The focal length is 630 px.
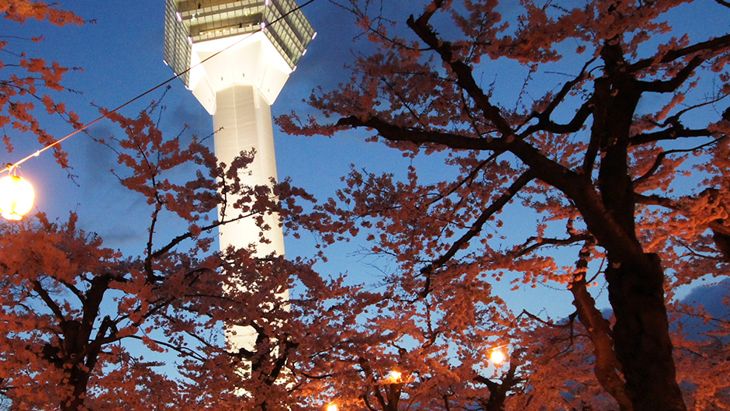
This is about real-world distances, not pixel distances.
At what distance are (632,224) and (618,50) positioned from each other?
9.78 feet

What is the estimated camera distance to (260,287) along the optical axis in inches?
698

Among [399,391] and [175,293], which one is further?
[399,391]

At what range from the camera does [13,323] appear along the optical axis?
9.73 meters

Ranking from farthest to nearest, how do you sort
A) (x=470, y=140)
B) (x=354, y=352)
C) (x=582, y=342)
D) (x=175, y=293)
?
1. (x=582, y=342)
2. (x=354, y=352)
3. (x=175, y=293)
4. (x=470, y=140)

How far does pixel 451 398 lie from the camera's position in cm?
3162

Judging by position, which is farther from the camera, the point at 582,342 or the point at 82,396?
the point at 582,342

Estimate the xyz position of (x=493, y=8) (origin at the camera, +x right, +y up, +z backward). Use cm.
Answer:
(214, 348, -1215)

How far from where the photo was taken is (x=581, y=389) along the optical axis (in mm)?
32852

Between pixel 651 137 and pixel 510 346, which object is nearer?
pixel 651 137

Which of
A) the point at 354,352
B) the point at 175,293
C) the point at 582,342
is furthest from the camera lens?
the point at 582,342

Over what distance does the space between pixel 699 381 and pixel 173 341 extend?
69.5ft

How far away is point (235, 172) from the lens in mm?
16799

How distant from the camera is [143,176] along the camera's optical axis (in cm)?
1419

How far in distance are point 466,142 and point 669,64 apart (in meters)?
4.20

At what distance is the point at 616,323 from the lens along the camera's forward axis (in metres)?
11.6

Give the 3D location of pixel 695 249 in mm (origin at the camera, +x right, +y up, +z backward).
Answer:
(9655, -1425, -21139)

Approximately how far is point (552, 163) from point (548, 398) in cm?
1869

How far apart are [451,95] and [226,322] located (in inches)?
357

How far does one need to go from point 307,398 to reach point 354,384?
13.1 feet

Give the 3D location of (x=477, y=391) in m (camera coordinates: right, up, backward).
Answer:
(5.73, -10.13, -34.88)

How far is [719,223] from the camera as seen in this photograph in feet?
47.6

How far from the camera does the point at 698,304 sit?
97.7 feet
